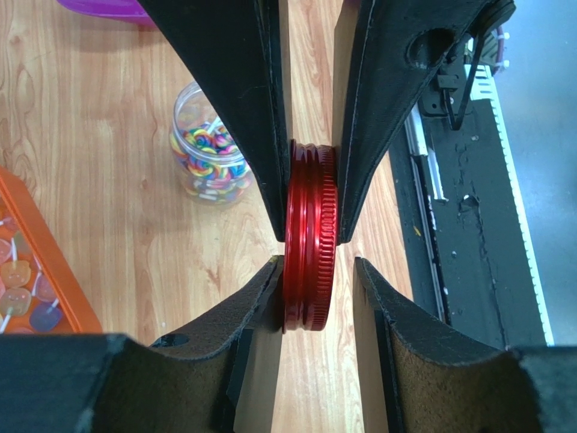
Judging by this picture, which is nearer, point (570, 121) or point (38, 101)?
point (38, 101)

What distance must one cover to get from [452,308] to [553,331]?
0.132 meters

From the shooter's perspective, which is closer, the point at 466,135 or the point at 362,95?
the point at 362,95

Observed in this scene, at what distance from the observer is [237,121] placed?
0.088 m

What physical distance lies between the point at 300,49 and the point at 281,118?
398 mm

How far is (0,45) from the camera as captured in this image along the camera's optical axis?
15.36 inches

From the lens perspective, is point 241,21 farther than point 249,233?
No

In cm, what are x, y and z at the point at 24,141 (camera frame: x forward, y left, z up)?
(37.5, 24.0, 6.9)

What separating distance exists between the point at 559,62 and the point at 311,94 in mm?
375

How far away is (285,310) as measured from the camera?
0.390ft

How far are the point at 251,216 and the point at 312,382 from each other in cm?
17.2

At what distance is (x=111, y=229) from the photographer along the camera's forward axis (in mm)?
372

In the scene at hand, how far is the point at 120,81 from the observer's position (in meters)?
0.404

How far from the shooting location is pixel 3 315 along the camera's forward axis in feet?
1.100

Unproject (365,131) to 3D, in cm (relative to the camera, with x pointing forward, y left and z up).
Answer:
(9.0, -1.8, 2.0)

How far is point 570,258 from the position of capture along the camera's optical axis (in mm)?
450

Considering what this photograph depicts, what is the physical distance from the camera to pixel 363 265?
13.1 cm

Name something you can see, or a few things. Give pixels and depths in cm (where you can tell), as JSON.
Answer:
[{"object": "clear jar", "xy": [187, 107]}, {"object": "wooden table", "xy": [113, 252], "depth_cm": 36.7}]
